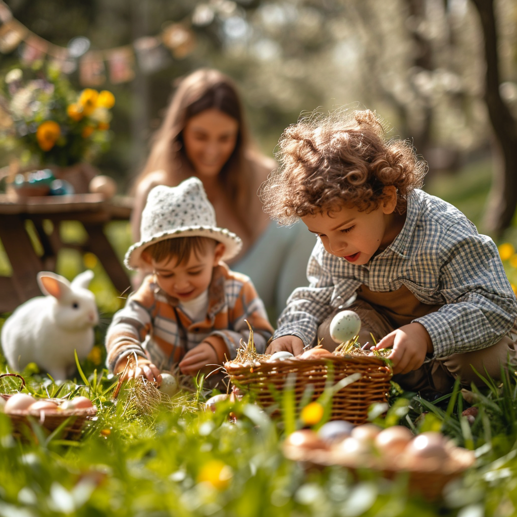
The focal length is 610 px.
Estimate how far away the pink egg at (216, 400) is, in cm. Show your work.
Edge pixels: (207, 409), (223, 393)
True span ≈ 7.0 cm
Span in pixels = √((223 - 207)² + (409 - 393)²) = 23 px
Depth = focal length × true span / span in pixels = 610 × 7.0 / 23 = 185.7 cm
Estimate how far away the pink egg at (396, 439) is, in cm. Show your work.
Edge pixels: (406, 427), (381, 452)
True span ≈ 6.8 cm
Span in pixels = √((406 - 381)² + (452 - 427)²) = 35 px
Depth = focal length × true span / span in pixels = 610 × 6.8 / 35 = 118.5 cm
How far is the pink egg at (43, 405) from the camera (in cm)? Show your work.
Edge pixels: (29, 406), (57, 405)
True span ≈ 7.3 cm
Span in pixels = √((57 - 29)² + (406 - 405)²) = 28 px
Depth = focal length × true span / span in pixels = 610 × 7.3 / 28 = 159.0 cm
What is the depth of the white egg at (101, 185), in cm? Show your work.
Edge pixels: (88, 187), (116, 187)
True span ≈ 16.5 cm
Span in pixels = 116 - 88 = 28 px
Depth = focal length × true span / span in pixels = 610 × 16.5 / 28 = 359.5 cm
